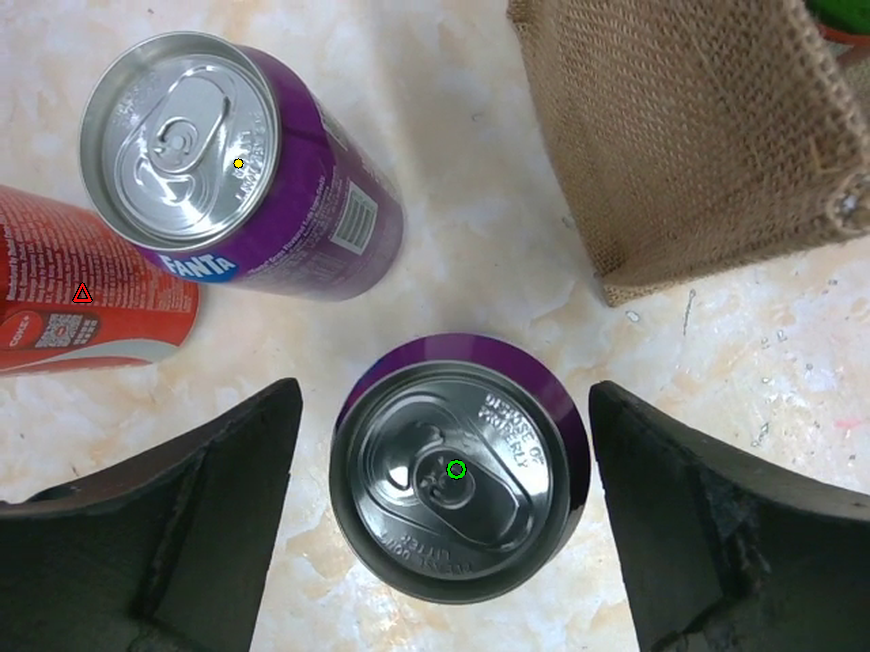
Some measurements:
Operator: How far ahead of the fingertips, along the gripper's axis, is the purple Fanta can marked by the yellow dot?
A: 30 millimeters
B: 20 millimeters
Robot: A
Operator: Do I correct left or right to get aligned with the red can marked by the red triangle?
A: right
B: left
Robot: B
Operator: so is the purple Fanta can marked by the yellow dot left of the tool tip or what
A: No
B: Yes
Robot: B
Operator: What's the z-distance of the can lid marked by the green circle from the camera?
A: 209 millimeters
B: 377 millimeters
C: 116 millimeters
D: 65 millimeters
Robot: C
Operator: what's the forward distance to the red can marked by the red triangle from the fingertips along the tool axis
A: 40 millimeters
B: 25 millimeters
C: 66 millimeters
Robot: A
